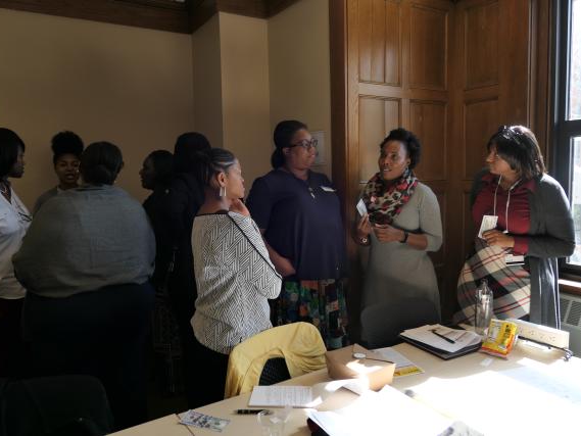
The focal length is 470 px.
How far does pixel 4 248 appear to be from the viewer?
6.92 ft

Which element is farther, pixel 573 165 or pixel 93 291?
pixel 573 165

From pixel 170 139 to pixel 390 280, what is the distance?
2204 millimetres

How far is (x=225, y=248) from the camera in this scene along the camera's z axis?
1636mm

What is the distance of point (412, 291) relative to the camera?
248cm

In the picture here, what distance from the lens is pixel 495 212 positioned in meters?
2.26

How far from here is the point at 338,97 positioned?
2.75 metres

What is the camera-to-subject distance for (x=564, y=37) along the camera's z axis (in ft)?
8.71

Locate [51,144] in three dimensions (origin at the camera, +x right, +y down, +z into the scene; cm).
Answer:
(-169, -52, 328)

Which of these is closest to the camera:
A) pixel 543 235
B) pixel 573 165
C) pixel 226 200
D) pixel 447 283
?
pixel 226 200

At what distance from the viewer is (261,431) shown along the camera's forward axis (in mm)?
1275

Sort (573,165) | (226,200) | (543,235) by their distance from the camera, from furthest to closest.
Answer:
(573,165) → (543,235) → (226,200)

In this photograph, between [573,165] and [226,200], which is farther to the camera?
[573,165]

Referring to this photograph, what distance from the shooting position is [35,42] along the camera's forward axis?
3233mm

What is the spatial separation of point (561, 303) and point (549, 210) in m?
0.80

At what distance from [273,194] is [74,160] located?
4.82 feet

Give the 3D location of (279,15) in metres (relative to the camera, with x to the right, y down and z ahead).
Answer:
(-0.08, -1.40, 3.24)

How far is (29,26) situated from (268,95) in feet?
5.60

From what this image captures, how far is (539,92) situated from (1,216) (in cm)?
290

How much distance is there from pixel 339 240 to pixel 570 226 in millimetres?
1074

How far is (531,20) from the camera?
2.67 m

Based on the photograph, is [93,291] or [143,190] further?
[143,190]

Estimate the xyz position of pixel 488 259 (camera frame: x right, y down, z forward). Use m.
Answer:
(0.96, 0.20, 2.27)
